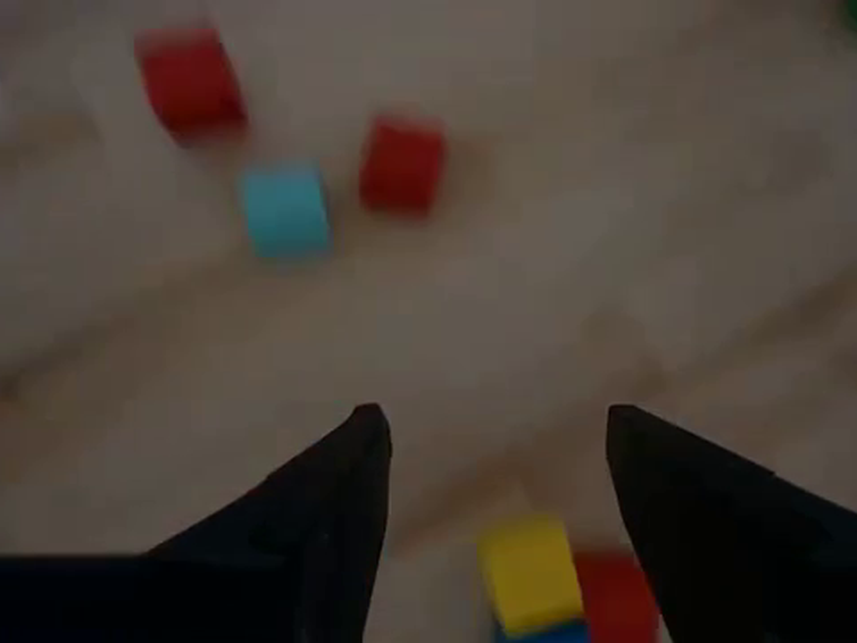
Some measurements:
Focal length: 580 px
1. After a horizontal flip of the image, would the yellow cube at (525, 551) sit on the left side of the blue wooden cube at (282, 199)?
yes
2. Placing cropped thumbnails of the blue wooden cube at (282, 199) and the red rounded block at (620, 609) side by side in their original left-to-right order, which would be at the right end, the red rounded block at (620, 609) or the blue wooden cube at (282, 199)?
the red rounded block
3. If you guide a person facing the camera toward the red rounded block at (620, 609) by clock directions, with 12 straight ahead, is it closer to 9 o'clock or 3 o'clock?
9 o'clock
